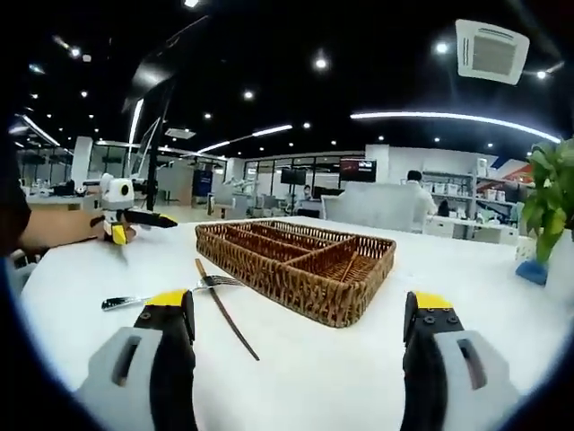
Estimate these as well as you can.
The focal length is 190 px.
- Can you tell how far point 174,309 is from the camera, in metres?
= 0.075
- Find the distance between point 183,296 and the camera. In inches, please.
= 3.5
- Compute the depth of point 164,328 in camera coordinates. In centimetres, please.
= 5.8
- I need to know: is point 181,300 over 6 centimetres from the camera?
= Yes
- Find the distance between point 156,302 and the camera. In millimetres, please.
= 75
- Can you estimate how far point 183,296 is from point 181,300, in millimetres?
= 5
